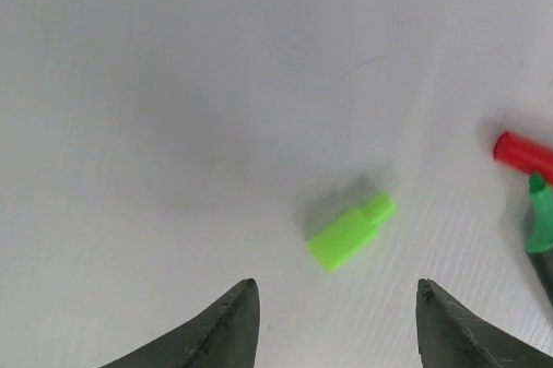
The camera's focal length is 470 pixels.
- How far does the hand have to reach forward to get level with the small red pen cap @ 521,153?
- 5.1 cm
- Does the small red pen cap @ 521,153 appear on the left or right relative to the tool tip?
- right
